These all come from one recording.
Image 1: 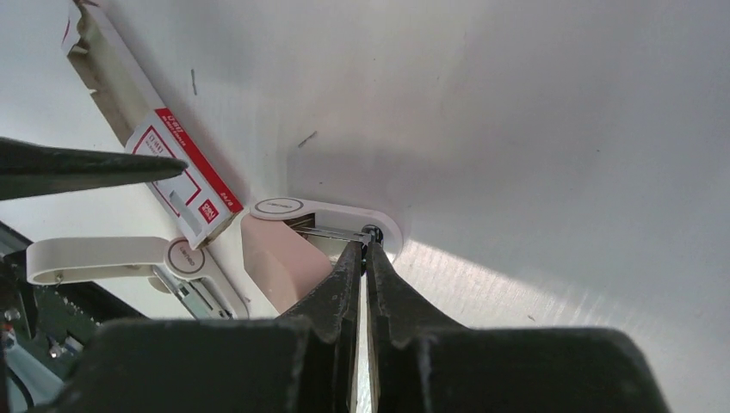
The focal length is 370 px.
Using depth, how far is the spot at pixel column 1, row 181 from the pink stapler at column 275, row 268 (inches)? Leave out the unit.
3.3
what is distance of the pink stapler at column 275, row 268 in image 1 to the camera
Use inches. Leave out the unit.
5.4
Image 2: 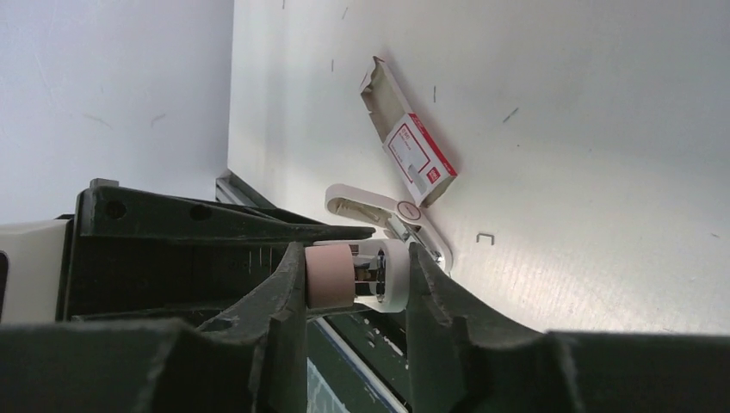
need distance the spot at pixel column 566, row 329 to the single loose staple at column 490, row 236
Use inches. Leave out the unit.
2.8
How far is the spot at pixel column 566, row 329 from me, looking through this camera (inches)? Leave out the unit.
8.4
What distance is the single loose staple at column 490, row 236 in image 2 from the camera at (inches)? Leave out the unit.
9.9
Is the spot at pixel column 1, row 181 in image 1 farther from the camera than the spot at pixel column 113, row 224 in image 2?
No.
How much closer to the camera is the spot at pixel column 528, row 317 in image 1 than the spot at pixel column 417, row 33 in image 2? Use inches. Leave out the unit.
5.9
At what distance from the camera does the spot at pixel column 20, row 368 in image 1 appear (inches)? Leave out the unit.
16.3
